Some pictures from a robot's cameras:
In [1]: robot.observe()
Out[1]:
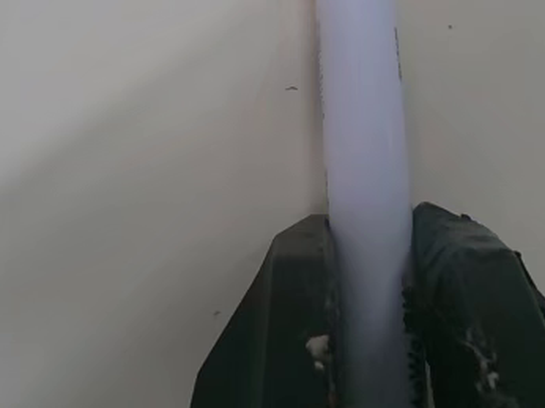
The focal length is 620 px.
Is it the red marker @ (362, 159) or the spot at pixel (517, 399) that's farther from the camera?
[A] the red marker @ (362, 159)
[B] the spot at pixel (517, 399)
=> A
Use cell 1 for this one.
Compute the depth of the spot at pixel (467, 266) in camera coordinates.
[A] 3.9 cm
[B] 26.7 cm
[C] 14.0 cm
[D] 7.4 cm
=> D
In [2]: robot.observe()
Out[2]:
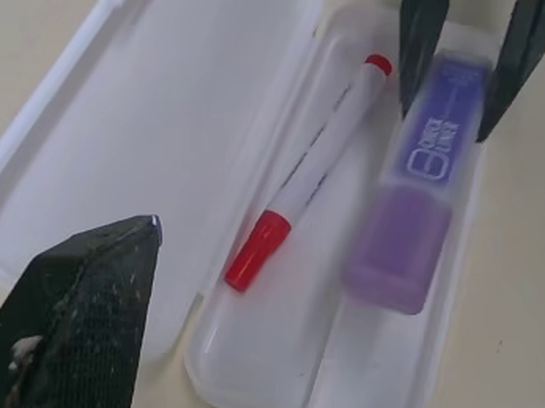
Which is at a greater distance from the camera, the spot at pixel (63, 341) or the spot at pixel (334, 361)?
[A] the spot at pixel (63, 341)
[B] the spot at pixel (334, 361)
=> B
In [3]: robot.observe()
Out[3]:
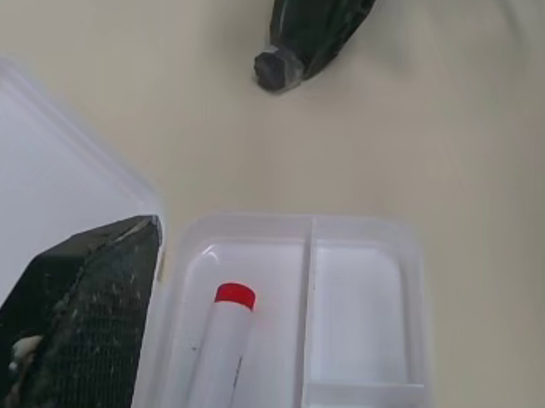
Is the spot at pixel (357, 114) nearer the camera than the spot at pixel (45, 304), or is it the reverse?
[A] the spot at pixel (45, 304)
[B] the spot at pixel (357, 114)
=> A
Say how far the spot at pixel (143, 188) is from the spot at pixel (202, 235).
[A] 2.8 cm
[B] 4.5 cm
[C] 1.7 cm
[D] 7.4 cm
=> A
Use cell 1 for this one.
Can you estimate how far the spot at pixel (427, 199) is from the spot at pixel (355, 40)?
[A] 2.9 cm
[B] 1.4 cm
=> A
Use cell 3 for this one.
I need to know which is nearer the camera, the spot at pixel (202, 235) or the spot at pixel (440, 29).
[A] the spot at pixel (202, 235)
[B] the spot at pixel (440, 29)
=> A
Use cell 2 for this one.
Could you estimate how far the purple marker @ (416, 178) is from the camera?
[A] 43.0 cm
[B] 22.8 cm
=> B
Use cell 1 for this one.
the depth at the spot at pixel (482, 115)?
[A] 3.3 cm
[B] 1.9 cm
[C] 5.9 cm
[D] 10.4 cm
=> D
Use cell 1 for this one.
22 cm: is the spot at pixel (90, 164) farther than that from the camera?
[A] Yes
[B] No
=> B
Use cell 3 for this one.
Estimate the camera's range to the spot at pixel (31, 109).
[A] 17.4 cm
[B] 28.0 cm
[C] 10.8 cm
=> A
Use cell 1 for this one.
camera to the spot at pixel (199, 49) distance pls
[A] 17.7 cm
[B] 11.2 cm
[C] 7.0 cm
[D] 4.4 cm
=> B
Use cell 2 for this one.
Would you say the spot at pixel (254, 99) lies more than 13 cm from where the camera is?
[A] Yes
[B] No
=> A
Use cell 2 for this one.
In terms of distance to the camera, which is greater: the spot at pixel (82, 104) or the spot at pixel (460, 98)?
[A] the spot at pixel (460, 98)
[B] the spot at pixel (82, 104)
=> A
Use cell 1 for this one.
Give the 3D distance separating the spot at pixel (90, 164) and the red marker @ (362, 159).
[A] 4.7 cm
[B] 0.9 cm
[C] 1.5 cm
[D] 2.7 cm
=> A
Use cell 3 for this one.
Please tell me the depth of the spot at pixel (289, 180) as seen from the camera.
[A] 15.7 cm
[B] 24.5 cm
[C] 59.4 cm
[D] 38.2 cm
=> B
